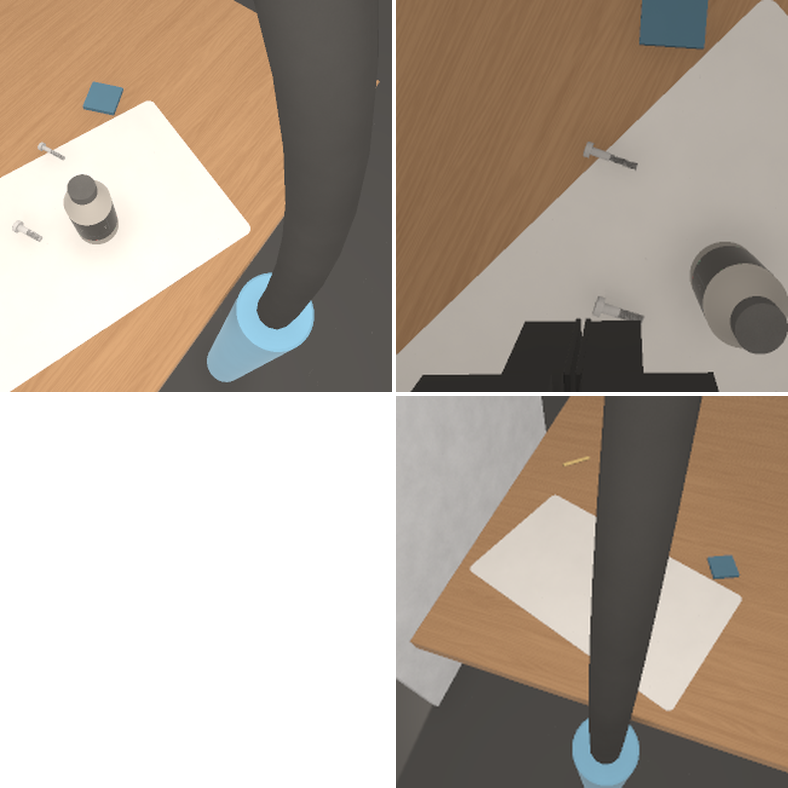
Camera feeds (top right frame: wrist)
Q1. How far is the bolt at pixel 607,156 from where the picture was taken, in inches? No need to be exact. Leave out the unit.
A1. 15

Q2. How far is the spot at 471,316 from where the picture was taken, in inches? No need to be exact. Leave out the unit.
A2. 16

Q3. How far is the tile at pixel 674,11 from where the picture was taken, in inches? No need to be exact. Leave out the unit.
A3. 15

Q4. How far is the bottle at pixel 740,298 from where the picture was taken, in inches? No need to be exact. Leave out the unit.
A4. 12

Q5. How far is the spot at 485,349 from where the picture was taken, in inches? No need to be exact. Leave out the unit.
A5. 16

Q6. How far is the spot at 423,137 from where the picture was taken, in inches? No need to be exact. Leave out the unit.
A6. 16

